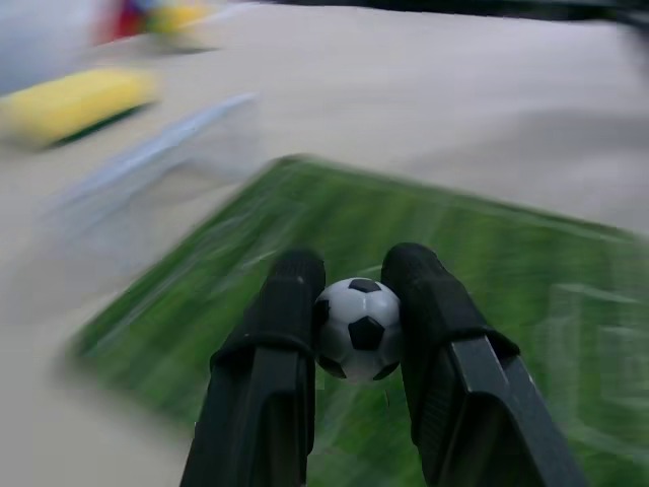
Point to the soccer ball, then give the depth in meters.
column 357, row 329, 0.078 m
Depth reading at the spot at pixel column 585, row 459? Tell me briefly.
0.133 m.
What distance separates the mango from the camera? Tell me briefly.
I can't spot any mango.
